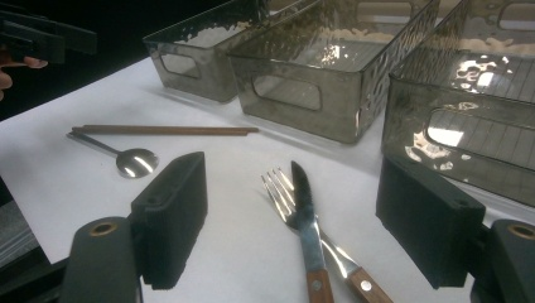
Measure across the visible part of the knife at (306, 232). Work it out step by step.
True size: about 1.4 cm
Opposite edges: (299, 234), (318, 230)
Size in the image = sqrt((318 - 299)^2 + (234 - 230)^2) = 19 px
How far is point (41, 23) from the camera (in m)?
0.28
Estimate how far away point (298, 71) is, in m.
0.25
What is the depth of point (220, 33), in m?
0.51
